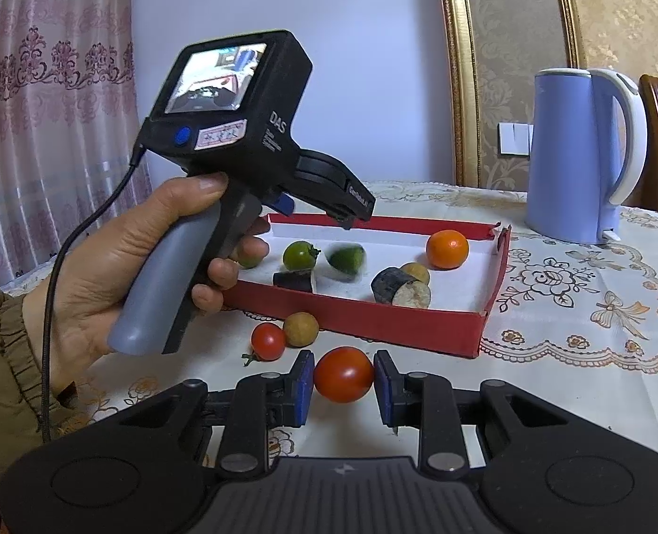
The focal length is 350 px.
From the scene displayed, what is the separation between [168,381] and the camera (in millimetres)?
230

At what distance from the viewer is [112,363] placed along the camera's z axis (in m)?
0.252

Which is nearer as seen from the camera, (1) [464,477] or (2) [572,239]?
(1) [464,477]

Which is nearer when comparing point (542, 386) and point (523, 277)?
point (542, 386)

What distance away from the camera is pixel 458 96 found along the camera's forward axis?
0.828 metres

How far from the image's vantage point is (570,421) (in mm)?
59

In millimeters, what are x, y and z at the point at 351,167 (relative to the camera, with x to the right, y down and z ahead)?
(70, -323, 1107)

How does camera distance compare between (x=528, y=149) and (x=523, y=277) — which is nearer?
(x=523, y=277)

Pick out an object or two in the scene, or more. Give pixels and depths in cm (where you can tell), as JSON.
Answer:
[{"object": "ripe red tomato", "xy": [344, 374], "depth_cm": 12.2}, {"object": "tan round fruit", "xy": [301, 329], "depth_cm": 24.9}, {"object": "small green lime-like fruit", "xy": [347, 258], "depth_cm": 33.6}, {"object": "embroidered cream tablecloth", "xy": [583, 361], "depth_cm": 18.7}, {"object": "pale yellow-brown round fruit", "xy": [416, 272]}, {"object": "smaller red cherry tomato", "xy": [268, 341], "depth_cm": 24.0}]

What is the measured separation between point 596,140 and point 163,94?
17.84 inches

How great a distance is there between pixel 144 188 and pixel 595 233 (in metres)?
1.555

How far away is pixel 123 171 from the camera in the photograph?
4.151 feet

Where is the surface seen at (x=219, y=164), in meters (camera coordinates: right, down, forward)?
(-0.055, -0.051, 0.164)

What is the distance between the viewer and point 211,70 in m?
0.161

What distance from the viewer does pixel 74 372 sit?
157mm

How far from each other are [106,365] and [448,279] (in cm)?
32.2

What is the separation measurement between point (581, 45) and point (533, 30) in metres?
0.148

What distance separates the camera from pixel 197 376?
232 mm
